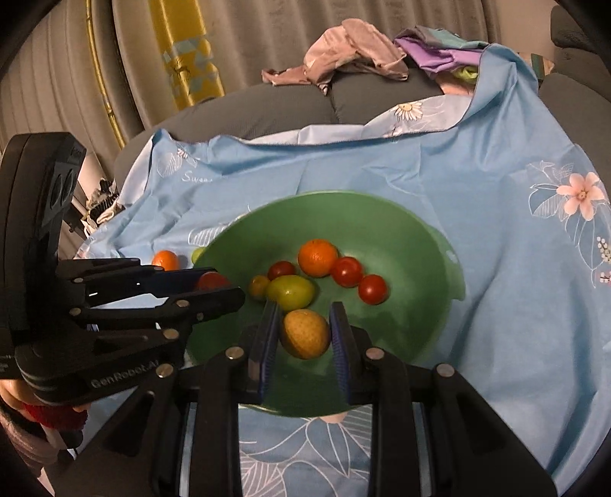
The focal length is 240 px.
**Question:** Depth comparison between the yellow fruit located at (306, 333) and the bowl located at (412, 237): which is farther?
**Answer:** The bowl

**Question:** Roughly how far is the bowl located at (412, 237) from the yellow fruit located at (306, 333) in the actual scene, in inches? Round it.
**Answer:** Approx. 5 inches

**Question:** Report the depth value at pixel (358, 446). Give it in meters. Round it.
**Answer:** Approx. 0.12 meters

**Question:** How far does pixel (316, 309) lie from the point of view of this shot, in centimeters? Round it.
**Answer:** Approx. 22 centimeters

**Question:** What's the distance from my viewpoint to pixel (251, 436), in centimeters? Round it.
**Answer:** Approx. 14 centimeters

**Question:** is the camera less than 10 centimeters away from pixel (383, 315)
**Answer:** No

